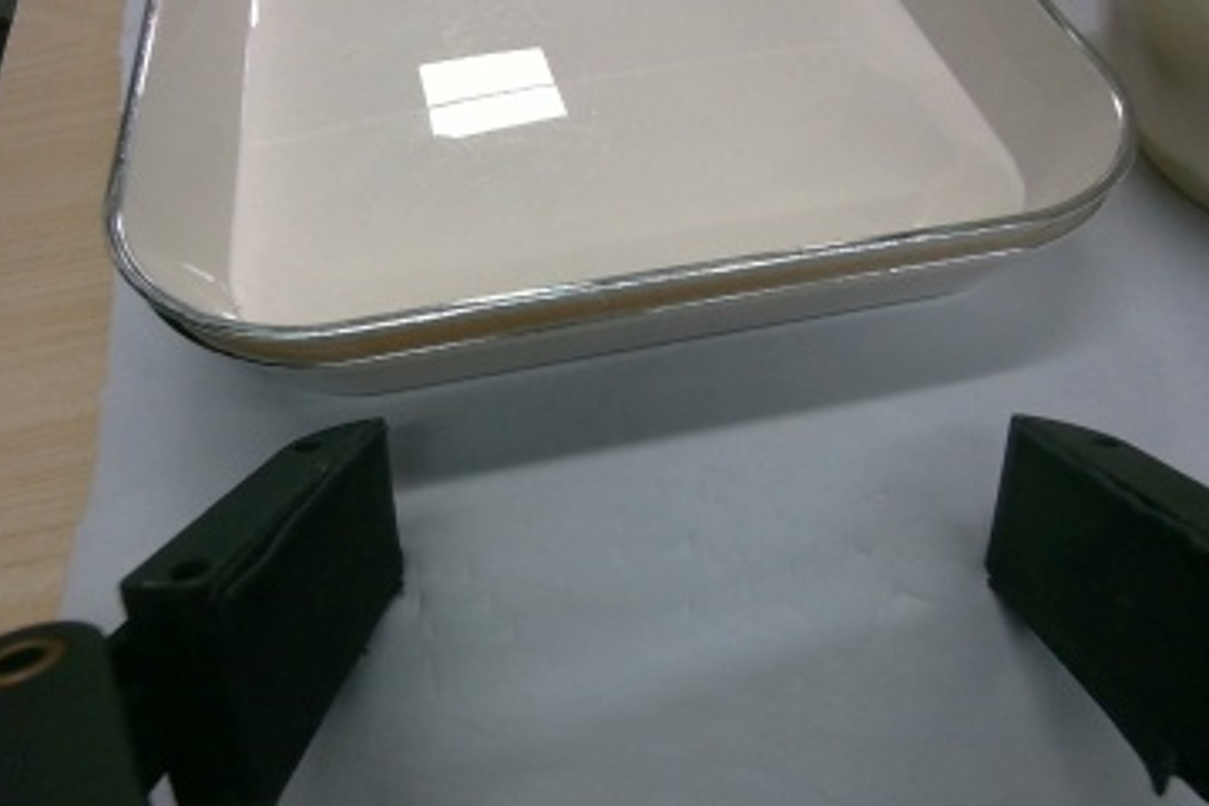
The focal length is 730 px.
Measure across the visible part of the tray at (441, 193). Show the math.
Real span ≈ 13.7 cm
Edges: (109, 196), (1103, 196)
Span in pixels = 1103 - 109 = 994 px
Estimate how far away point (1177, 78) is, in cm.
12.7
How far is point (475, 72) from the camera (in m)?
0.150
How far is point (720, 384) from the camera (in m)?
0.117
